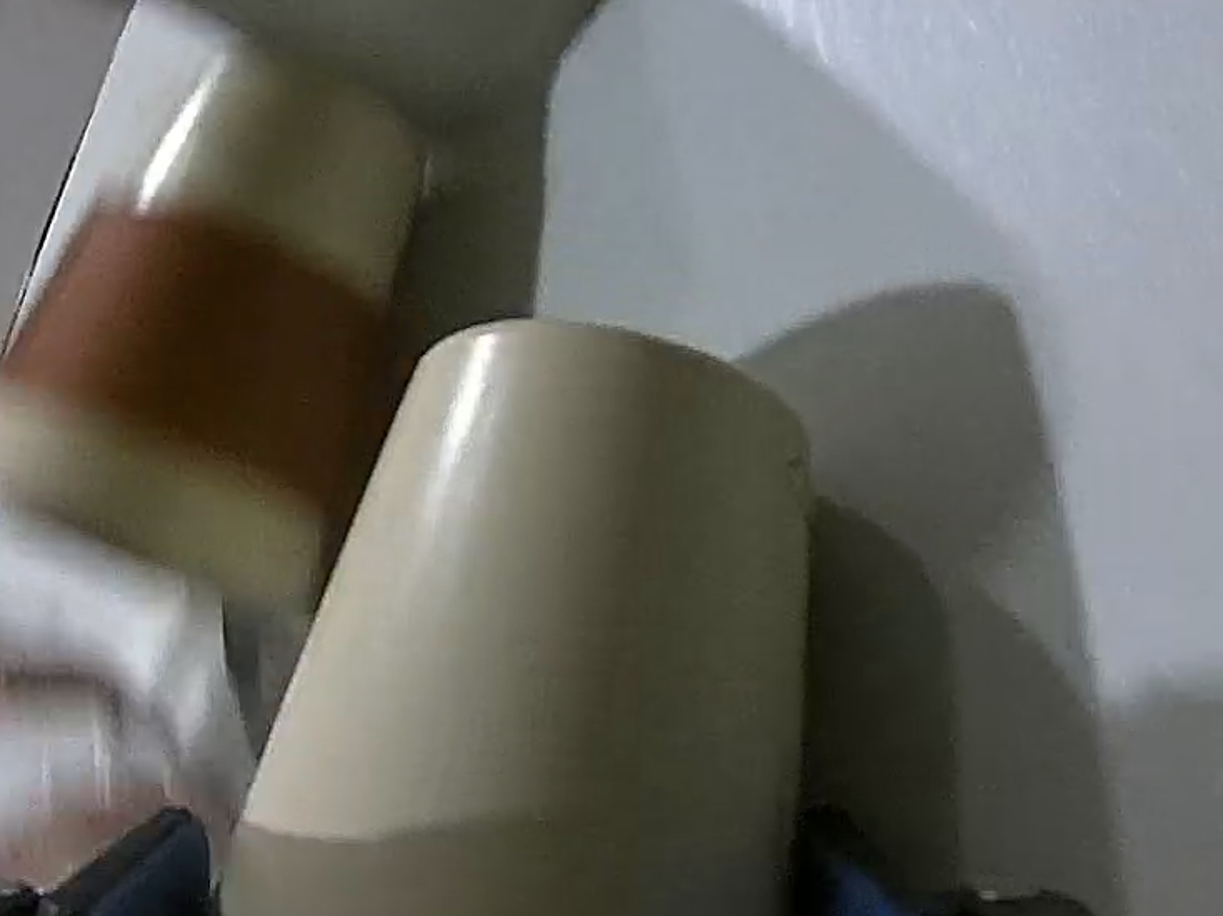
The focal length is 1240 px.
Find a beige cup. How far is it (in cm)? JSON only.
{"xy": [564, 706], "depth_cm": 11.1}
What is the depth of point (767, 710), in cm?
12.1
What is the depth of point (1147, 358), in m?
0.13
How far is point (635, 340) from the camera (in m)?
0.13
